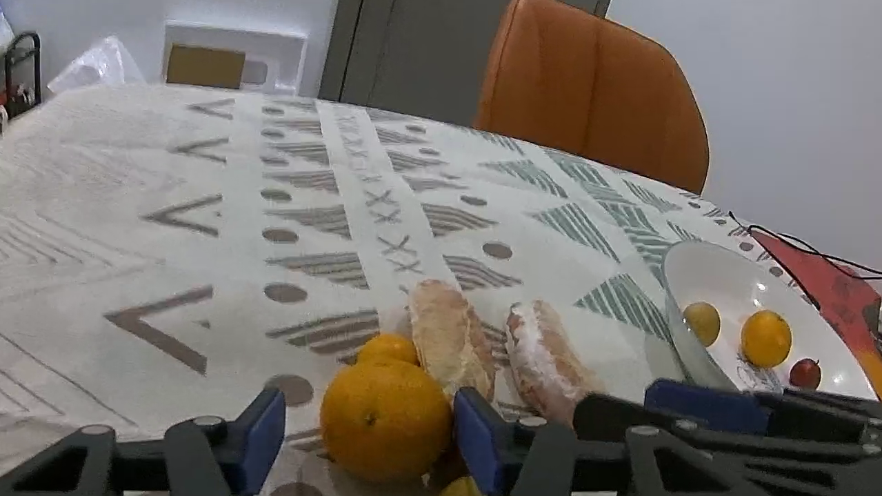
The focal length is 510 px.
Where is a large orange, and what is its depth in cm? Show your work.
Location: (383, 412)
Opposite edges: (380, 361), (391, 481)
Apparent size = sqrt((391 - 380)^2 + (481 - 361)^2) = 121 px
True size ≈ 3.8 cm
Distance = focal length * true size / apparent size = 510 * 3.8 / 121 = 16.0 cm
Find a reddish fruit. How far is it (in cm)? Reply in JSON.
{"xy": [805, 375], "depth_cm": 24.6}
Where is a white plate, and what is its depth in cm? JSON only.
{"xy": [701, 272], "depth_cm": 29.4}
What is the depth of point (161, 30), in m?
1.386
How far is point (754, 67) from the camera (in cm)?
88.1
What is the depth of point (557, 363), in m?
0.204
